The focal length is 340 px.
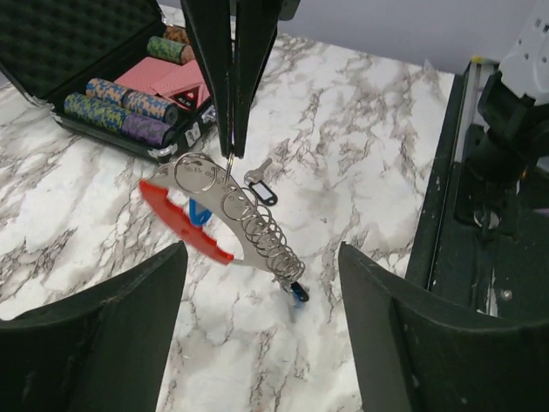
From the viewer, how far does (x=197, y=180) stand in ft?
0.65

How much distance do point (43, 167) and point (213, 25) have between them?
0.44m

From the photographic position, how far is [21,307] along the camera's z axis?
0.35 metres

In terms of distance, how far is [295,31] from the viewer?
2.415ft

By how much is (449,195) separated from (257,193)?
25.5 cm

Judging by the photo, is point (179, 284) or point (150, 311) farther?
point (179, 284)

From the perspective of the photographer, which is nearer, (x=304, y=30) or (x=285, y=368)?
(x=285, y=368)

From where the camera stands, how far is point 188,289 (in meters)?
0.36

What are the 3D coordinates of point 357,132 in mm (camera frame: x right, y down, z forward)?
(127, -112, 522)

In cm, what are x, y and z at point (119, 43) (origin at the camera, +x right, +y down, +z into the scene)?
(-26.7, -28.2, 59.0)

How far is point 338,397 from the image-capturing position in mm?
304

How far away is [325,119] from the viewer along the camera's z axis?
54.0 cm

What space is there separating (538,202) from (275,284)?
365 millimetres

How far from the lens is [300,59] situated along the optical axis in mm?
647

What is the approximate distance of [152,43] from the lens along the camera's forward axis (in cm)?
59.2

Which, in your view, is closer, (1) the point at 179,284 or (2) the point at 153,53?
(1) the point at 179,284

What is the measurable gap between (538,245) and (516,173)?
0.09 m
